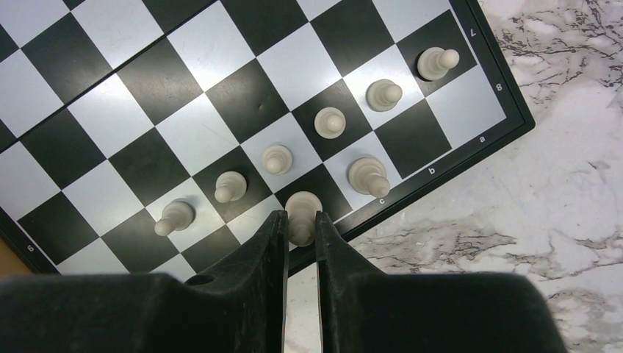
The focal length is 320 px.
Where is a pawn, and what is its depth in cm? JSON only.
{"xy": [230, 191], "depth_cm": 16.4}
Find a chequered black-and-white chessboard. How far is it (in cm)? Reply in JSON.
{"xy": [150, 97], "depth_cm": 16.1}
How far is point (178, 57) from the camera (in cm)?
15.7
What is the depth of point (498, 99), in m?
0.167
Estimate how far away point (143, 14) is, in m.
0.153
